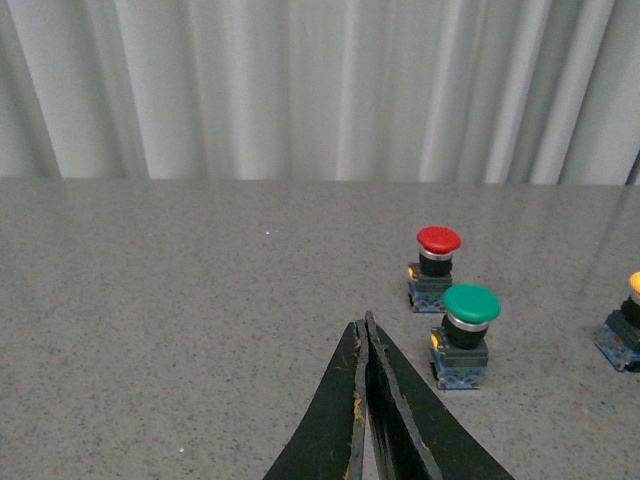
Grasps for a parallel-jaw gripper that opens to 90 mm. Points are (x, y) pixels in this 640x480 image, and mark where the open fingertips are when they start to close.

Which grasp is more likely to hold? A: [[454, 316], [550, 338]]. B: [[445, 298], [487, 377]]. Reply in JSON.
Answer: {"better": "B", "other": "finger_hits_object"}

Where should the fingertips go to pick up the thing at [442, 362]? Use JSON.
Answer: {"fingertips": [[421, 321], [507, 346]]}

